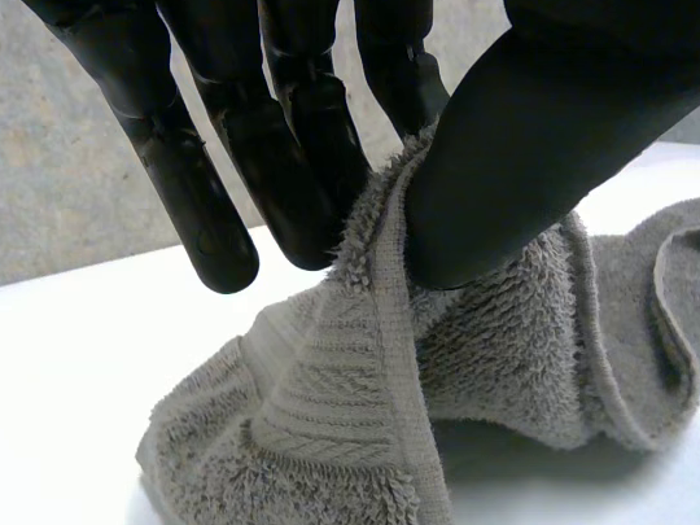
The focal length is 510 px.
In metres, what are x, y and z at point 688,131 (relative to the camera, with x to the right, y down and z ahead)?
(0.648, -0.251, 0.942)

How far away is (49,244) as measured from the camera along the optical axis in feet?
2.10

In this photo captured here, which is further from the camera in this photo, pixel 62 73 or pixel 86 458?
pixel 62 73

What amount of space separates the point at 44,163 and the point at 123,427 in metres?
0.43

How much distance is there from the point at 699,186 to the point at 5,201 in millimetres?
837

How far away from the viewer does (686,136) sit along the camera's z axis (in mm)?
942

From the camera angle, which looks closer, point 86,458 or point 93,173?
point 86,458

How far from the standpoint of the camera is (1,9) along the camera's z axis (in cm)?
56.3

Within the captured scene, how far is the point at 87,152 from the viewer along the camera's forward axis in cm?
62.7

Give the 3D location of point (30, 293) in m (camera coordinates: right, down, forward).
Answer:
(-0.361, 0.035, 0.588)

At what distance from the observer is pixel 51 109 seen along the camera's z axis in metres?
0.60

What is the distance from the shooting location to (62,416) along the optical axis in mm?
334

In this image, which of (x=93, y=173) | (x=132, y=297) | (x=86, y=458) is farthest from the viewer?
(x=93, y=173)

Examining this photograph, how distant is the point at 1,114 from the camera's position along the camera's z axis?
58.8 cm

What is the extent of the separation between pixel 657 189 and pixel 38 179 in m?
0.75

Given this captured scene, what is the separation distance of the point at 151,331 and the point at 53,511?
0.20 m

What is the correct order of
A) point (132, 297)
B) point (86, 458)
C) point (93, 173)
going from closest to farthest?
point (86, 458)
point (132, 297)
point (93, 173)

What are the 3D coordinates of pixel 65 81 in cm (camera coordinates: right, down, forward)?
(-32.5, -20.8, 59.9)

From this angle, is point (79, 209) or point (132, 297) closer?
point (132, 297)

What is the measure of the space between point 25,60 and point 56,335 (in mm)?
327

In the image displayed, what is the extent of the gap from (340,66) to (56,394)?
0.53m

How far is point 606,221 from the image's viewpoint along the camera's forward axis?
0.54m

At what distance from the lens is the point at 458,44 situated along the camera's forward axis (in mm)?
748
